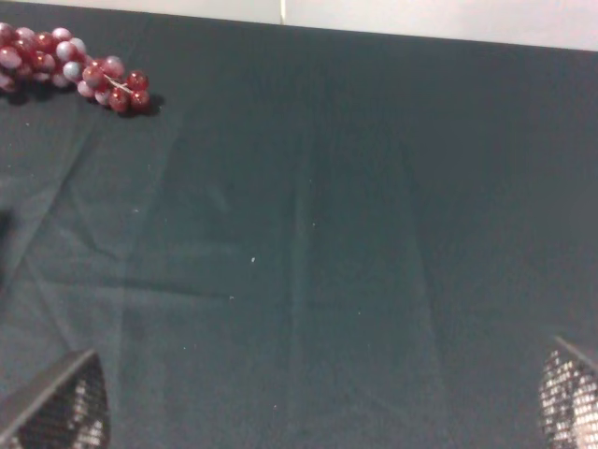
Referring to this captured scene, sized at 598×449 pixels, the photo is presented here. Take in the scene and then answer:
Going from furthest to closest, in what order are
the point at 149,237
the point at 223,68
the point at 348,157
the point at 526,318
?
the point at 223,68
the point at 348,157
the point at 149,237
the point at 526,318

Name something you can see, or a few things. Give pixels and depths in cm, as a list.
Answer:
- grapes [75, 70]: 51.7 cm

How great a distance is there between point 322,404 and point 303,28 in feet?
1.384

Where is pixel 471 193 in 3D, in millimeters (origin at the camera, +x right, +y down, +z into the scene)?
(144, -28, 468)

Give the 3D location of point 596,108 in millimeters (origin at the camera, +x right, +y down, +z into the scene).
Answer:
(285, -113, 540)

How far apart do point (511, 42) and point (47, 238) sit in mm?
495

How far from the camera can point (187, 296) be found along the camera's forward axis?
1.309 ft

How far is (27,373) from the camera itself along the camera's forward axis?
362 millimetres

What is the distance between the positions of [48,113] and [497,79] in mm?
433

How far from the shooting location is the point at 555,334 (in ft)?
1.263

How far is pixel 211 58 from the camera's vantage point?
0.580 metres

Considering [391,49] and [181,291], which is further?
[391,49]

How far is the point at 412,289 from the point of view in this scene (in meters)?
0.406

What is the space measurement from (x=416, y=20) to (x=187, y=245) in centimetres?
35.6

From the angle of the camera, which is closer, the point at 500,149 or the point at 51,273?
the point at 51,273

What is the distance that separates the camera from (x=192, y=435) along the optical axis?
338 mm

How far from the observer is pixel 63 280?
0.406 meters

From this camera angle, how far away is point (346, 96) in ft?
1.789
